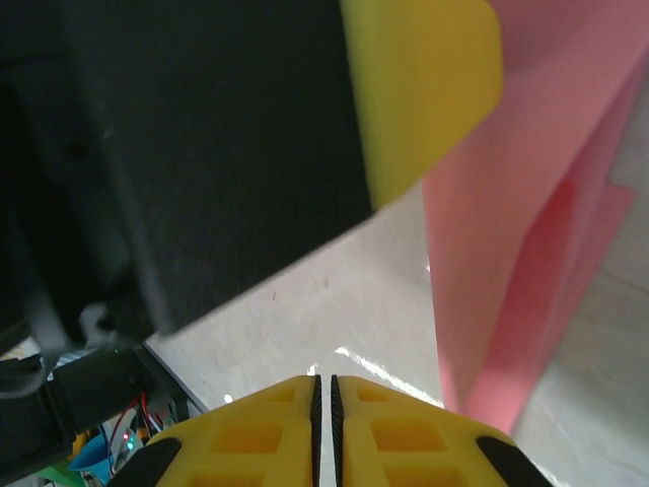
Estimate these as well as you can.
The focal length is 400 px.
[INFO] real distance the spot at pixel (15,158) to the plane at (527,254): 10 centimeters
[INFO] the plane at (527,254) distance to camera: 9 centimeters
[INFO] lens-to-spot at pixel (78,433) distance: 33 centimeters
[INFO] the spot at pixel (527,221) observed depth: 9 centimeters
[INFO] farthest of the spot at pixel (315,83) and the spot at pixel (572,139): The spot at pixel (572,139)
